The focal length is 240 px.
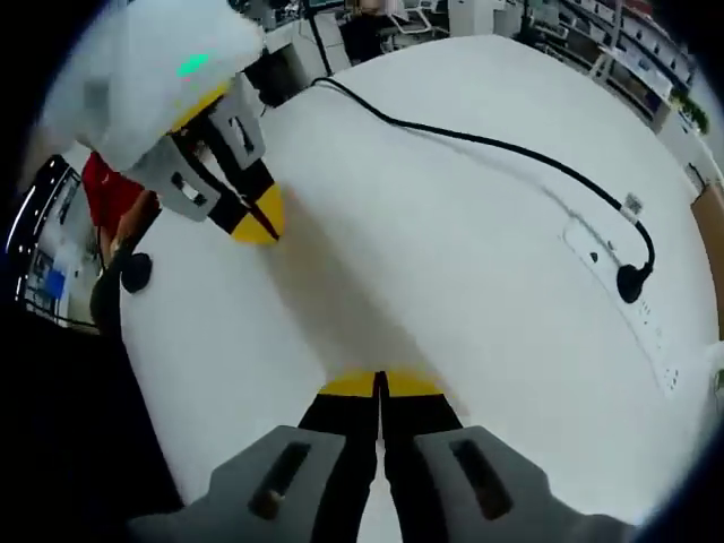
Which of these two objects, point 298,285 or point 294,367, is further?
point 298,285

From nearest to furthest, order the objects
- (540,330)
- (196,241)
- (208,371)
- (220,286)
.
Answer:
(540,330)
(208,371)
(220,286)
(196,241)

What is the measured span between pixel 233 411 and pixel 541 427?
25.5cm

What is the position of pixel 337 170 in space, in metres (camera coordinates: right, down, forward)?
(-0.039, -0.101, 0.240)

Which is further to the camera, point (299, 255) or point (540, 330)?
point (299, 255)

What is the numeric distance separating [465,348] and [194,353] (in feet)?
0.850

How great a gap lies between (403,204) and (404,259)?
0.178 ft

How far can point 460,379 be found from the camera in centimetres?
14.5

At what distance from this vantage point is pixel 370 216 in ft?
0.684

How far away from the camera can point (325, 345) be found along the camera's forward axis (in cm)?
17.1

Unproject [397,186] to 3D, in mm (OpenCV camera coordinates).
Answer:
(22, -74, 217)

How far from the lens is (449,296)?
6.68 inches

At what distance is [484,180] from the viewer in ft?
0.668

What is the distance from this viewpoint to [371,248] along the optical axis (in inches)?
7.73

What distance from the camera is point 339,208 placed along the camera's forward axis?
21.9 cm

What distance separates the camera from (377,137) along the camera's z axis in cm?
25.1

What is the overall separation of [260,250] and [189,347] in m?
0.139

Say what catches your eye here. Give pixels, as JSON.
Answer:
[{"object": "white power strip", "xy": [610, 286]}]
